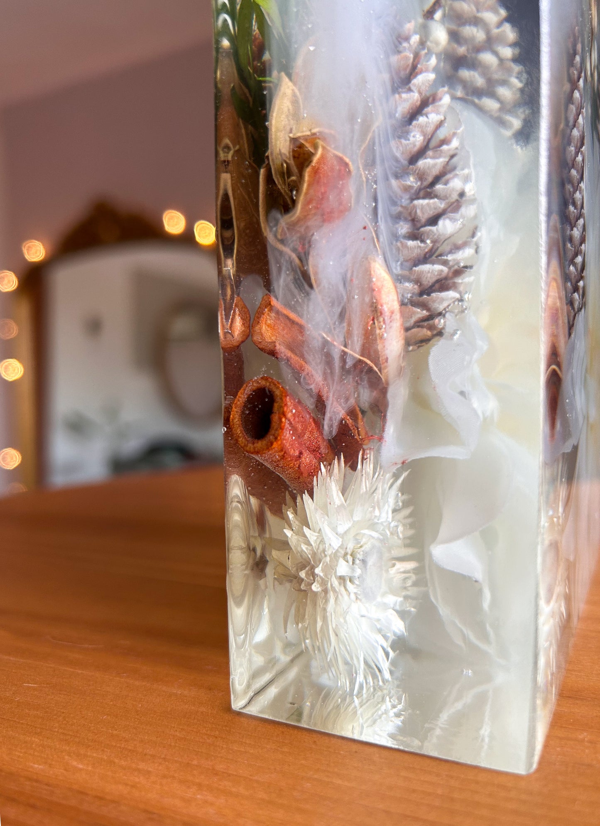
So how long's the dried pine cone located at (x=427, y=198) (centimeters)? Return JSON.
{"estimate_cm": 4.9}
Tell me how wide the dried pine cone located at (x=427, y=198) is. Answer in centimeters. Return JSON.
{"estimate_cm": 1.5}
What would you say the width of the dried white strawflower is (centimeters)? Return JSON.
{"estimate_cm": 2.3}
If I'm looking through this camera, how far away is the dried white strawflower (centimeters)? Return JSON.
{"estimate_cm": 17.0}
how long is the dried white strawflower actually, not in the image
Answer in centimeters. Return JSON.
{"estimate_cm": 3.7}
